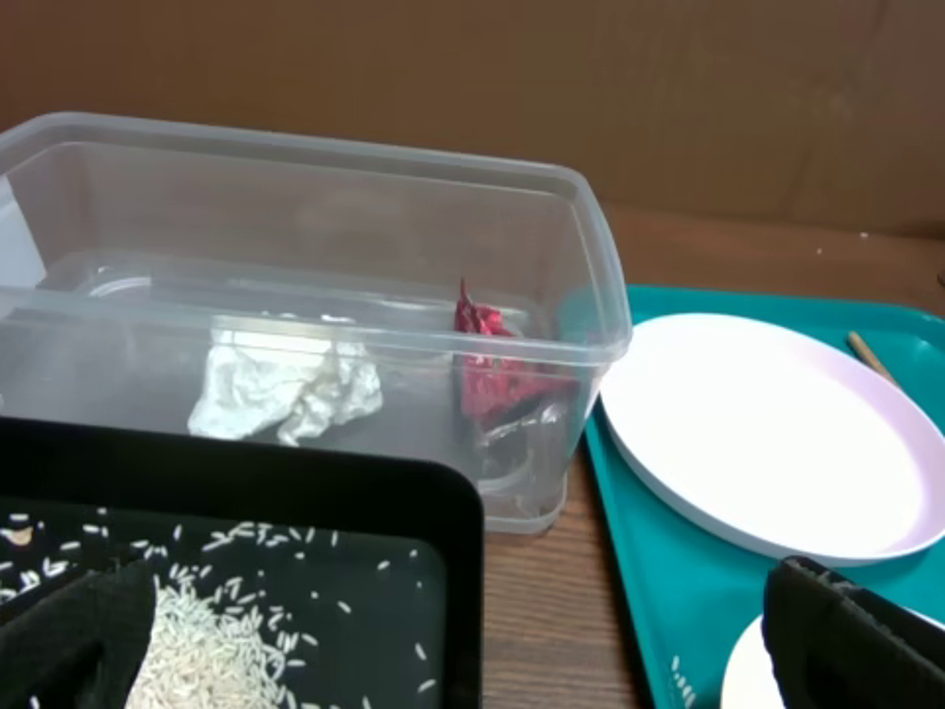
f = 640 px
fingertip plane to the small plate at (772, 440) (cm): 22.7
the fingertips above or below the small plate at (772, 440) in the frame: below
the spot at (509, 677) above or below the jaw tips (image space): below
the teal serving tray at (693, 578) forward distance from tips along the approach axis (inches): 5.5
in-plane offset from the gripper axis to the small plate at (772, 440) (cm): right: 17.2, down: 12.6
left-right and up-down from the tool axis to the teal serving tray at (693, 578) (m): right: 0.103, down: 0.141
